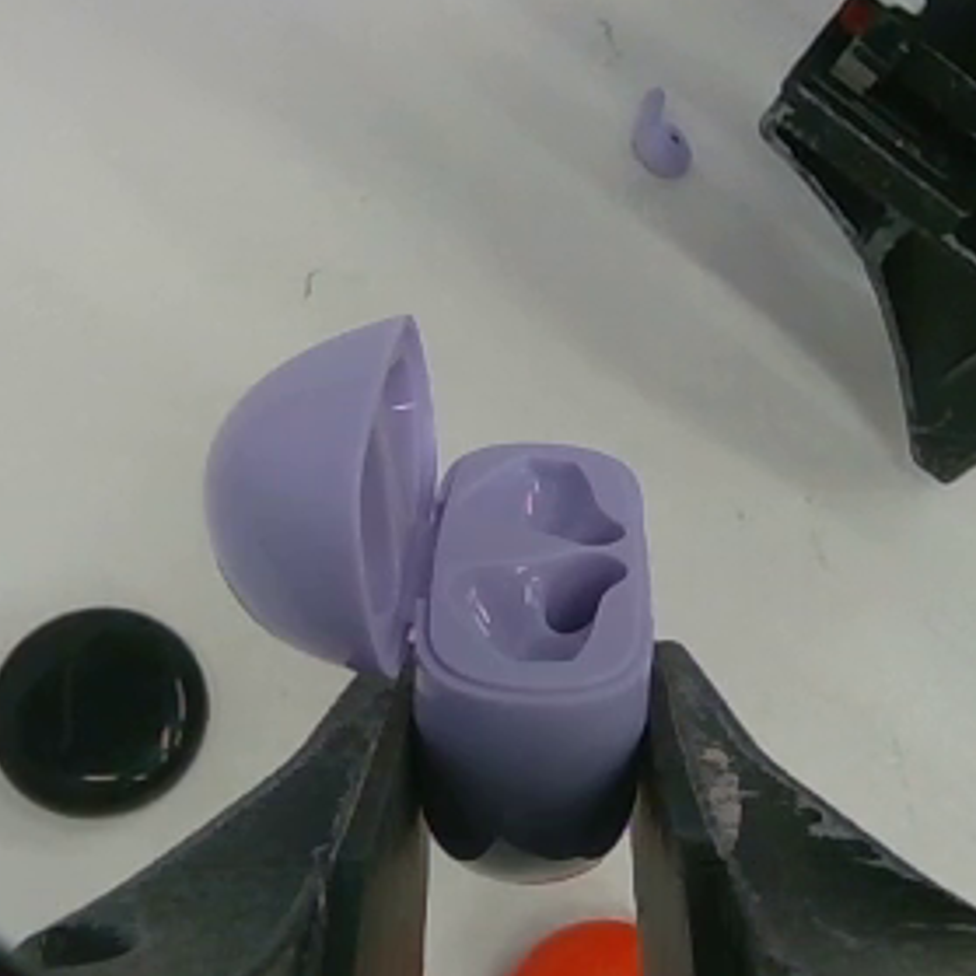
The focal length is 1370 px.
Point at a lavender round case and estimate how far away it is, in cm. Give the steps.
Position in the image: (498, 575)
Opposite edges: (290, 361), (631, 774)
Span in the image = sqrt((631 - 290)^2 + (774 - 361)^2) = 536 px
True span ≈ 4.6 cm
Distance = focal length * true span / span in the image = 1370 * 4.6 / 536 = 11.8 cm
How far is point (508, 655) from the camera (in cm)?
11.1
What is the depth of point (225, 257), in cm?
38.4
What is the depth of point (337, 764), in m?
0.107
